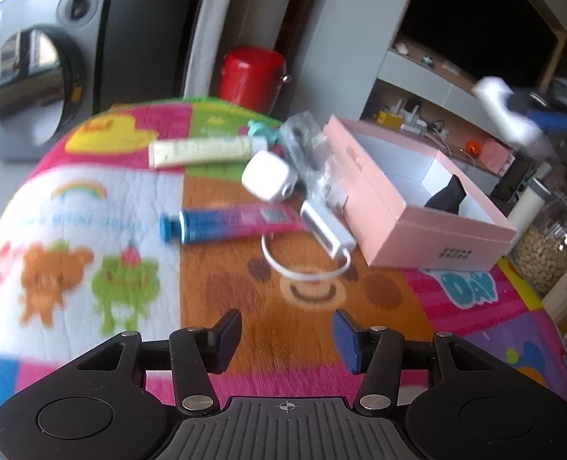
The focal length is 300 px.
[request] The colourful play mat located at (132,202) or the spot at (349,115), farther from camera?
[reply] The spot at (349,115).
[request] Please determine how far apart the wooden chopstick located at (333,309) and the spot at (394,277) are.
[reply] Wooden chopstick not visible.
